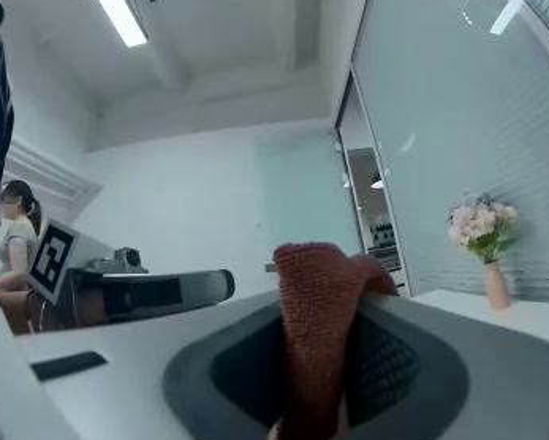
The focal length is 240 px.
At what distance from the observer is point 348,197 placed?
226.9 cm

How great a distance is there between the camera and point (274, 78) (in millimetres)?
2600

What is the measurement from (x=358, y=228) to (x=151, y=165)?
227.6 cm

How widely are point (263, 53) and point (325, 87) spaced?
934 millimetres

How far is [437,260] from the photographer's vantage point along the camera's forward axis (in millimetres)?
901

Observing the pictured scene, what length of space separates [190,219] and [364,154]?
1.990 meters

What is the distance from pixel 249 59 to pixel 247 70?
0.144m

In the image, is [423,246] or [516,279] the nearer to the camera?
[516,279]

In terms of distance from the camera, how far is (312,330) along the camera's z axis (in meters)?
0.078

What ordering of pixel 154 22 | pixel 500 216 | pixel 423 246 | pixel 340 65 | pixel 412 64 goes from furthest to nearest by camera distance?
pixel 154 22 → pixel 340 65 → pixel 423 246 → pixel 412 64 → pixel 500 216

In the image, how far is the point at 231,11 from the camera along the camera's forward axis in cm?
192.0

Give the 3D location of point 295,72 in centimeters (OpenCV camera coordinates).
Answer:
(20.4, -183.1, 259.6)

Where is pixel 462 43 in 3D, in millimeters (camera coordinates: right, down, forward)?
(555, -516, 445)

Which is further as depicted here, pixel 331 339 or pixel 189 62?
pixel 189 62

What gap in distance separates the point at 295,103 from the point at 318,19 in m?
1.028

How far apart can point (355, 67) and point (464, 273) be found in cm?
149.9

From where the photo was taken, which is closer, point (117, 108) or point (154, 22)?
point (154, 22)

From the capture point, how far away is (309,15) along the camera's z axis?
197.4 centimetres

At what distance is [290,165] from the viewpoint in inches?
93.22

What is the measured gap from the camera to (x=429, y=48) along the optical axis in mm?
604

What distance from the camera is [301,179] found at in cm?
233.7

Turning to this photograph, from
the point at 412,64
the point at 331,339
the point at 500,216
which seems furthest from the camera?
the point at 412,64

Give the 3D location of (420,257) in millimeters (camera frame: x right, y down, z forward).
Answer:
(707, 211, 1056)
